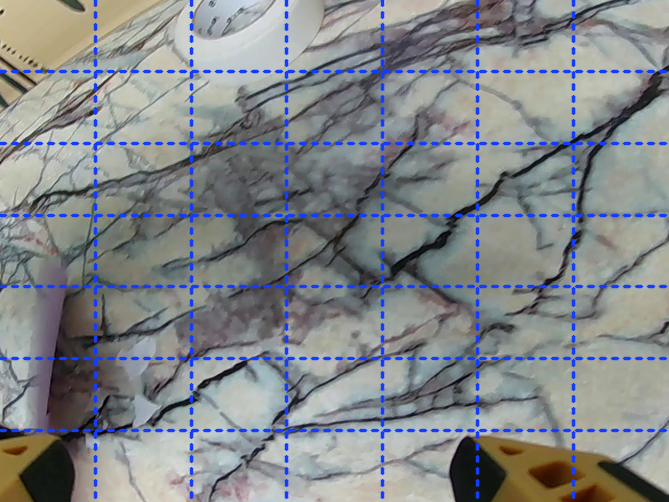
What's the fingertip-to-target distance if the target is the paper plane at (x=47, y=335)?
It's 0.306 m.
